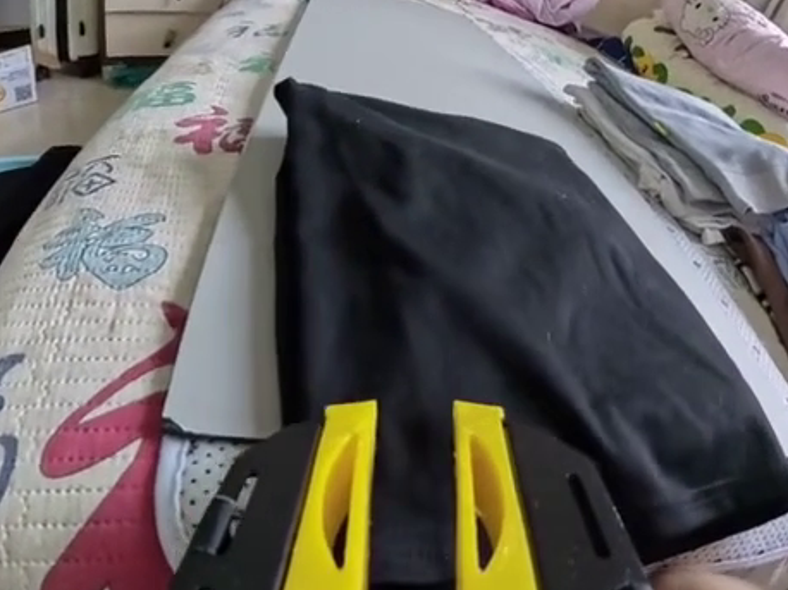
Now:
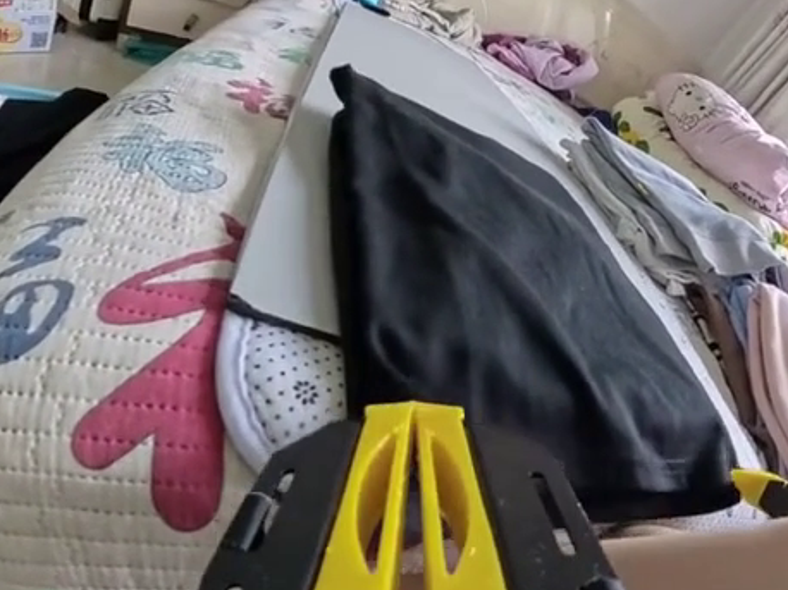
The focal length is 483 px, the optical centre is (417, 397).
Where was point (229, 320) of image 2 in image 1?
[167, 446]
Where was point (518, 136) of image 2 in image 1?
[514, 96]
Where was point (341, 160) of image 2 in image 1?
[286, 201]
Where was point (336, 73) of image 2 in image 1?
[280, 88]
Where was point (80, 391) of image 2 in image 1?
[37, 553]
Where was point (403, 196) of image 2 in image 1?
[353, 235]
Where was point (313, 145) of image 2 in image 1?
[263, 182]
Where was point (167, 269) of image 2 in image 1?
[104, 396]
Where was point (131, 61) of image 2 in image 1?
[119, 90]
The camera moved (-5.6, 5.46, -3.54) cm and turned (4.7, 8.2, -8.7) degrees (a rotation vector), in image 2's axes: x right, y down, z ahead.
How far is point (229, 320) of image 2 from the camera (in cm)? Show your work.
In image 1: (167, 446)
Lens distortion: too large to triangulate
Estimated depth ≈ 21.7 cm
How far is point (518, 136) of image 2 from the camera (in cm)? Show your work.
In image 1: (514, 96)
Lens distortion: too large to triangulate
Estimated depth ≈ 83.3 cm
